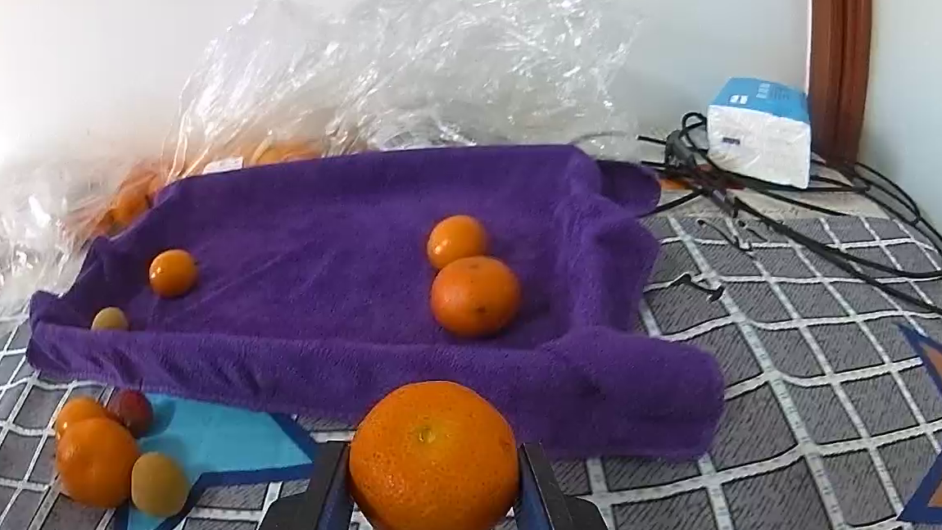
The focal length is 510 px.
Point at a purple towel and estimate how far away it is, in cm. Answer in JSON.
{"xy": [307, 314], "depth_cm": 27.1}
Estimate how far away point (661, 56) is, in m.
0.419
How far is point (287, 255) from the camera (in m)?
0.321
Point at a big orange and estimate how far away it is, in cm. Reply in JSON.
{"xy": [434, 459], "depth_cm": 10.0}
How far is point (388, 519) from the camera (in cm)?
9.9
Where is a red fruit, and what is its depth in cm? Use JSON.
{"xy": [129, 407], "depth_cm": 21.8}
